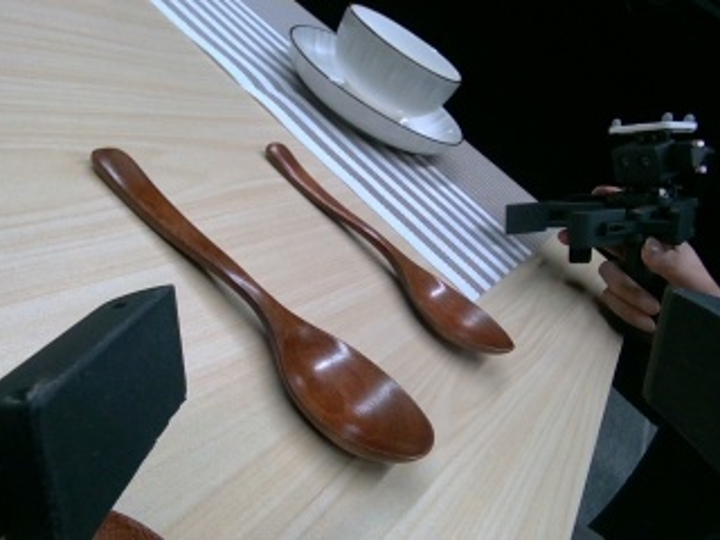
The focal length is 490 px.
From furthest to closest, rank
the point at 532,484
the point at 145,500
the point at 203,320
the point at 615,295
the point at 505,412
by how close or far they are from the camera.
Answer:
the point at 615,295 > the point at 505,412 > the point at 532,484 > the point at 203,320 > the point at 145,500

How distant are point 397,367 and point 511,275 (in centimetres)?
17.6

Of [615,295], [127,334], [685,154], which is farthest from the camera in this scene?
[615,295]

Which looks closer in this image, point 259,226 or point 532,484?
point 532,484

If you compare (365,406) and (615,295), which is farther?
(615,295)

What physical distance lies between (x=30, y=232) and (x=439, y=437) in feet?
0.571

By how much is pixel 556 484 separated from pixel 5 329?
22.0cm

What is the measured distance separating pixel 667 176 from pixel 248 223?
0.305 meters

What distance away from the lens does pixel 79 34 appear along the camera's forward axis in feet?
0.984

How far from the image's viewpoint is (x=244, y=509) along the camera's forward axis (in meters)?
0.142

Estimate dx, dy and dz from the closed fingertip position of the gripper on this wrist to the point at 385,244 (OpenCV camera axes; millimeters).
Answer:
(2, -22, 162)

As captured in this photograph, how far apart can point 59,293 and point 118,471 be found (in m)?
0.120

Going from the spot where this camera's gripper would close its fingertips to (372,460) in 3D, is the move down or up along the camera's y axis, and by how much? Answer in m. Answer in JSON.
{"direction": "down", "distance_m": 0.057}

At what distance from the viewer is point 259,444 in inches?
6.27

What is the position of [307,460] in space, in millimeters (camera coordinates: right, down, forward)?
(-18, 63, 163)

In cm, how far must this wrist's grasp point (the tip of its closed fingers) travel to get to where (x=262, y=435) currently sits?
8.1

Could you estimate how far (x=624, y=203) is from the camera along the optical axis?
35.2 cm

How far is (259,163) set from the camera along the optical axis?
0.293 m

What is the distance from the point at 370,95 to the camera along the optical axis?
418 mm

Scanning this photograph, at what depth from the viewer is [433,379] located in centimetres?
22.7

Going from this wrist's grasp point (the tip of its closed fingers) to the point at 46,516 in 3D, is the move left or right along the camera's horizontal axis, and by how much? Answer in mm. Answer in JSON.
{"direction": "left", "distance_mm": 47}

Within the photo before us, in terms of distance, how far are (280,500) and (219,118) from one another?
24.1cm

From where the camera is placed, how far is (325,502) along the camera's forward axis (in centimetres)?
15.5

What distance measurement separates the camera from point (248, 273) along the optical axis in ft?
0.713

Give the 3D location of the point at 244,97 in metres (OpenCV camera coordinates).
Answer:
(-0.083, -0.124, 0.353)

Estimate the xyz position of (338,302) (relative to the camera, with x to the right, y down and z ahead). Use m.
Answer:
(-0.010, 0.016, 0.234)
